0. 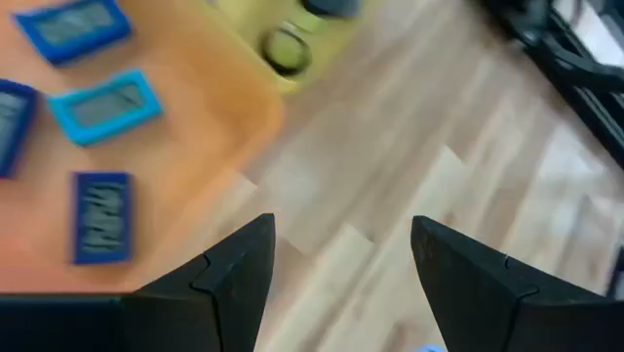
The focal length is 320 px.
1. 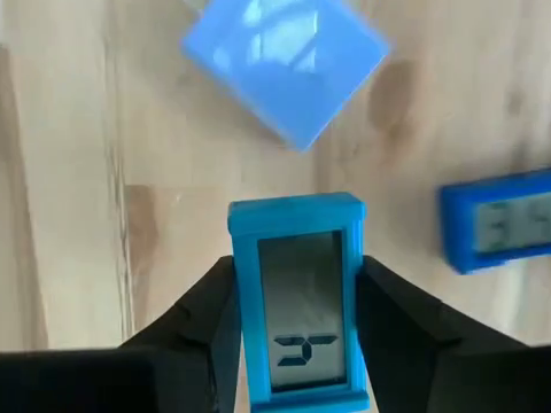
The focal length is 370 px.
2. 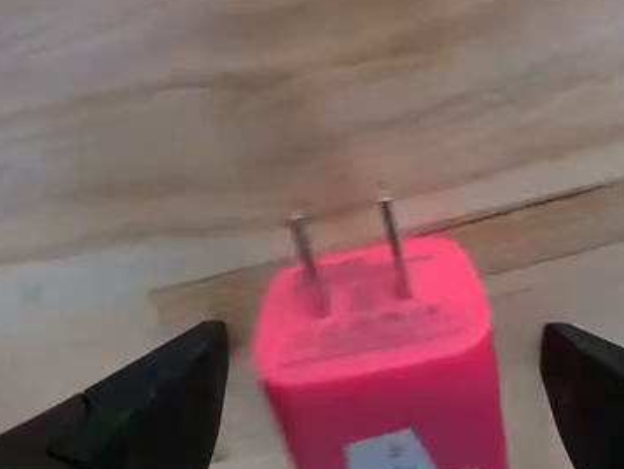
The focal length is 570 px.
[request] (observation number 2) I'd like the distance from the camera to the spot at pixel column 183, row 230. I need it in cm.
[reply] About 10.2 cm
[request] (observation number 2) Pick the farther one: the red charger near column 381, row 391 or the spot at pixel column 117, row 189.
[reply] The spot at pixel column 117, row 189
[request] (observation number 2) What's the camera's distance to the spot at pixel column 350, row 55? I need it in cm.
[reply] About 8.8 cm
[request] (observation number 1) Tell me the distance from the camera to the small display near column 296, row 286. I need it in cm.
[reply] About 9.8 cm
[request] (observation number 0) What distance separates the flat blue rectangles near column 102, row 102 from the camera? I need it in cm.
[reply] About 22.3 cm
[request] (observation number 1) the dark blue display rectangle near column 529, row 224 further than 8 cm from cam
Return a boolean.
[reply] True
